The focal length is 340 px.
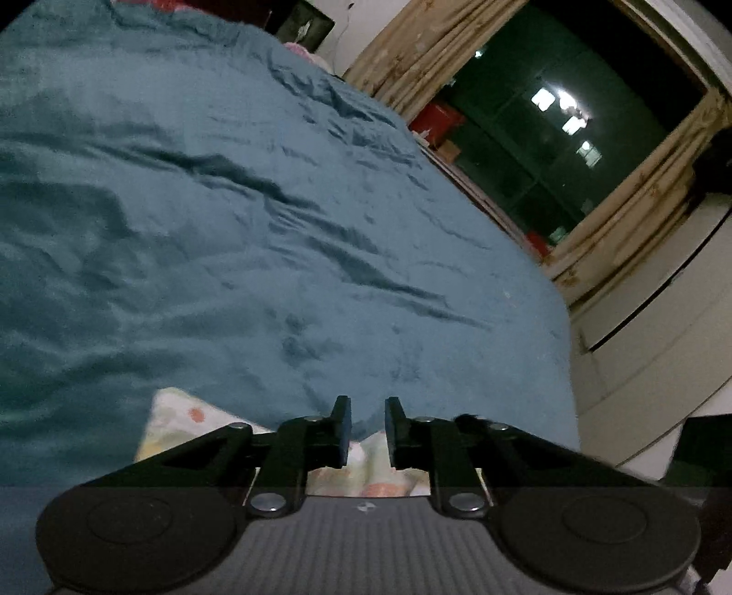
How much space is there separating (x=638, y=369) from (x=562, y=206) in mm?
1716

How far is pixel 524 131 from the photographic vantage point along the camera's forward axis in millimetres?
2160

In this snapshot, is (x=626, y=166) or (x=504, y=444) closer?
(x=504, y=444)

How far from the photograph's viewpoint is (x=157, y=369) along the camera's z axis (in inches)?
6.90

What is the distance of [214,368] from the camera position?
204 mm

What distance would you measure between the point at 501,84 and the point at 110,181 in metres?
2.853

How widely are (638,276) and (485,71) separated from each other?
1.940 m

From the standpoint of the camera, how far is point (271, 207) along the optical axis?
0.381 metres

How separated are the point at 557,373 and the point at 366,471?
1.905ft

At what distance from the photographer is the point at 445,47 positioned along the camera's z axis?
58.43 inches

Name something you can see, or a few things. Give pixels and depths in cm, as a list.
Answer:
- patterned cloth [182, 419]: 15.6 cm
- blue bedcover [228, 228]: 30.5 cm

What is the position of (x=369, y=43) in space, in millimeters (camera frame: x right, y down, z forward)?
(9, -1855, 1699)

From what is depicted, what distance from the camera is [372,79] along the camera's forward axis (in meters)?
1.750

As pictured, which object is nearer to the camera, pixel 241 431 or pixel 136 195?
pixel 241 431

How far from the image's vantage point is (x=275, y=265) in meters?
0.318

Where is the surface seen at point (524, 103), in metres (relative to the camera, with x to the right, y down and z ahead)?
(1.230, -1.730, 2.061)

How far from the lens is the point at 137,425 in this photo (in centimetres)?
14.7
